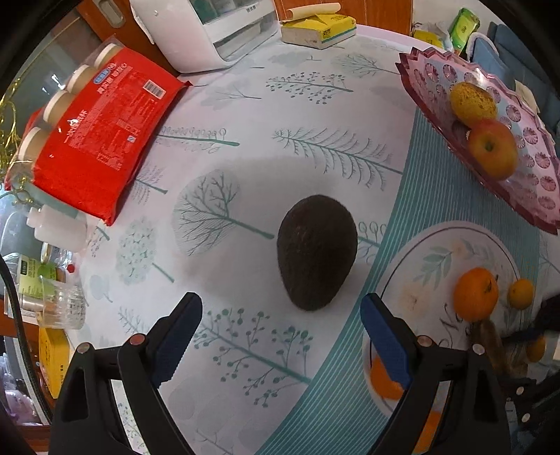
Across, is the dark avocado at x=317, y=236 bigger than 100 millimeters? Nope
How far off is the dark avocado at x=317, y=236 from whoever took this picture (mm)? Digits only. 132
